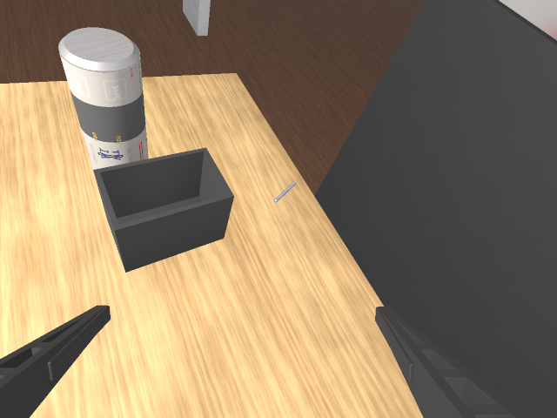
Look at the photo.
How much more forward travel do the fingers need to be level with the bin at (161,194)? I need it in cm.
21.3 centimetres
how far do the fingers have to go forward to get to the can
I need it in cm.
16.1 centimetres
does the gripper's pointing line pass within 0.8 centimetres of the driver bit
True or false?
False
